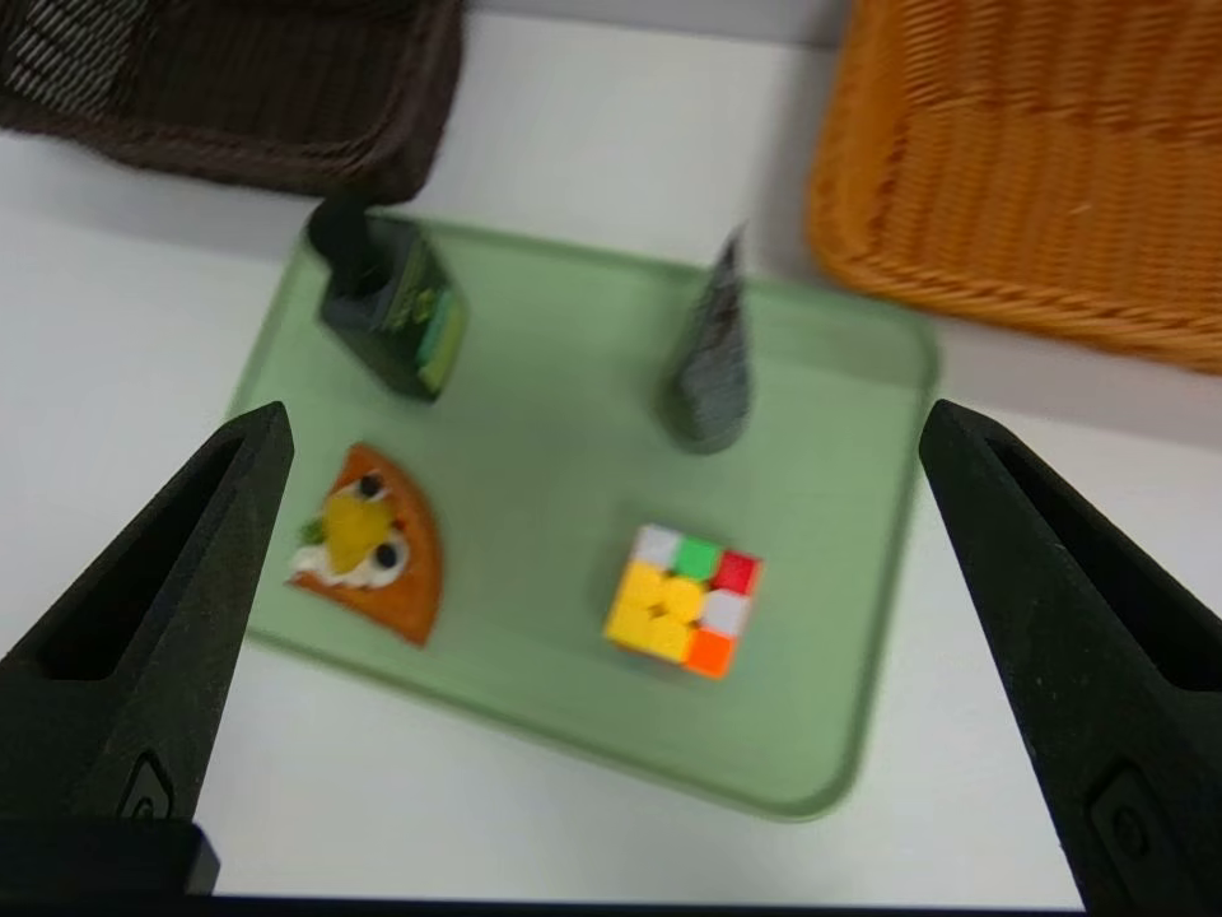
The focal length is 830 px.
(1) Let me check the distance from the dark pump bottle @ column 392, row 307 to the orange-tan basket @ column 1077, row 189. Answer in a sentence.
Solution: The orange-tan basket @ column 1077, row 189 lies at a distance from the dark pump bottle @ column 392, row 307 of about 37.1 centimetres.
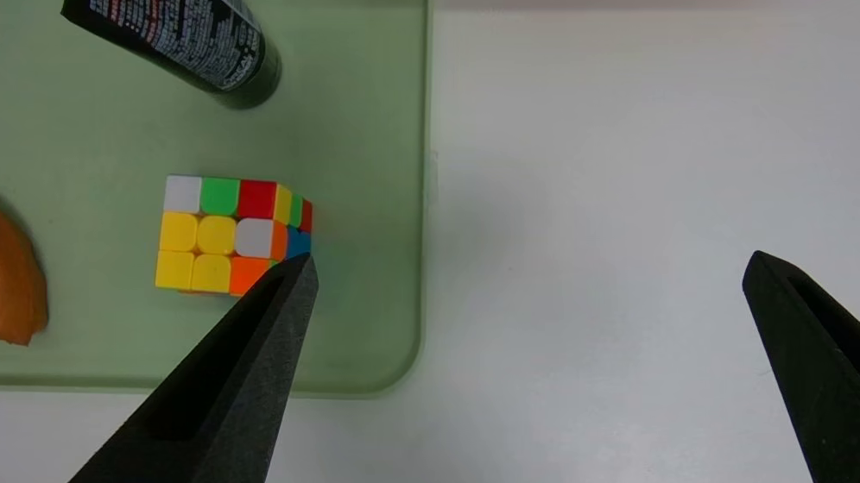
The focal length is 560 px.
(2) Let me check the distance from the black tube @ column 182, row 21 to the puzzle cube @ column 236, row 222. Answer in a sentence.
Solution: The puzzle cube @ column 236, row 222 lies at a distance from the black tube @ column 182, row 21 of about 9.0 centimetres.
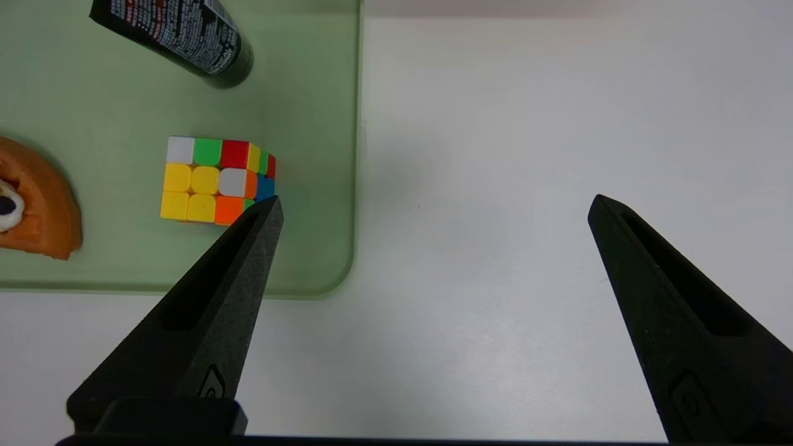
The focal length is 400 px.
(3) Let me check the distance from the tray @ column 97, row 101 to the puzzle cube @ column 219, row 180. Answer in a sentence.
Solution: The puzzle cube @ column 219, row 180 lies at a distance from the tray @ column 97, row 101 of about 15.7 centimetres.
